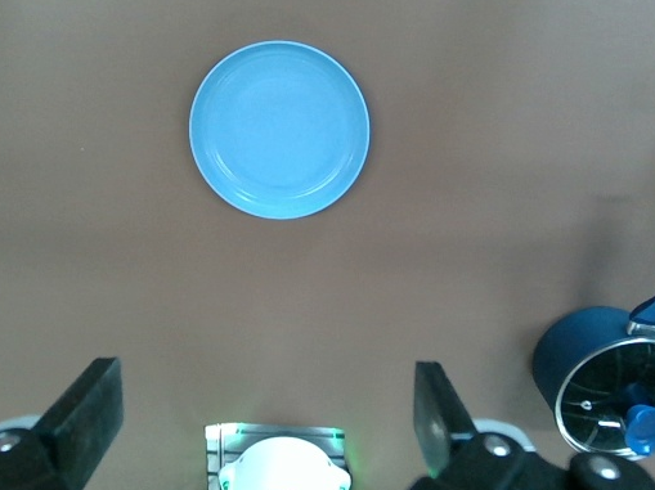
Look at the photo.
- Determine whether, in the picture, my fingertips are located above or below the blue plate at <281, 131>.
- below
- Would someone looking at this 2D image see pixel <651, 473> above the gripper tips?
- no
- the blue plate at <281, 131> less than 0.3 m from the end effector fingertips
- no
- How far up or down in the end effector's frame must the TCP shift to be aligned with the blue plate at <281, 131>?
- 0.081 m up
